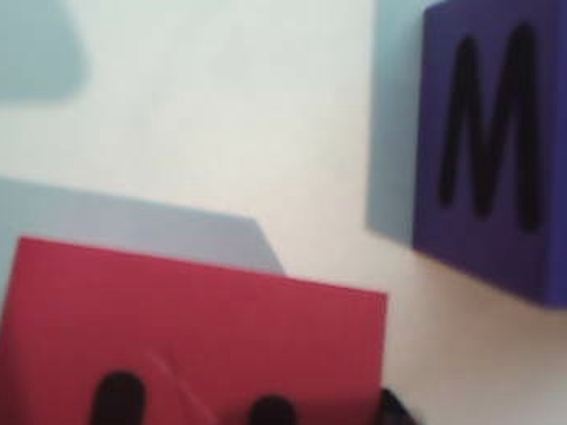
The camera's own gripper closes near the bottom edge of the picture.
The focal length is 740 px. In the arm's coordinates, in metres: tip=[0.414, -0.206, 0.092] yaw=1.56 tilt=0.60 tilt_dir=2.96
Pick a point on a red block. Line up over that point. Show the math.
Red block: at (218, 339)
Going straight down, the gripper lands at: (171, 413)
Gap right in the image ≈ 0.006 m
Gap up in the image ≈ 0.009 m
Image right, in the arm's axes = (cos(yaw), sin(yaw)) = (cos(1.56), sin(1.56)) = (0.011, 1.000)
Image up, in the arm's axes = (-sin(yaw), cos(yaw)) = (-1.000, 0.011)
Move = gap right × image right + gap up × image up = 0.006 × (0.011, 1.000) + 0.009 × (-1.000, 0.011) = (-0.009, 0.006) m
Goal = tip + move = (0.414, -0.206) + (-0.009, 0.006) = (0.405, -0.200) m
Distance to move = √((-0.009)² + 0.006²) = 0.011 m
Lined up already (within 0.02 m)? 0.011 < 0.02, so yes
